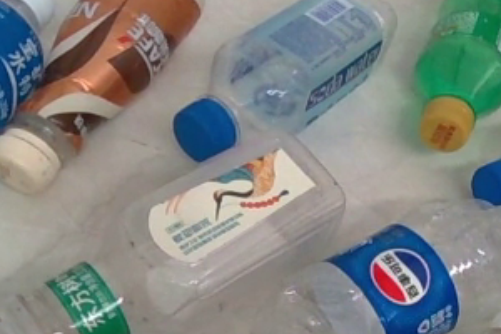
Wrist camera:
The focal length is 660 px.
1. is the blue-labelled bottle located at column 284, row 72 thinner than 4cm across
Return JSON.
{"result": false}
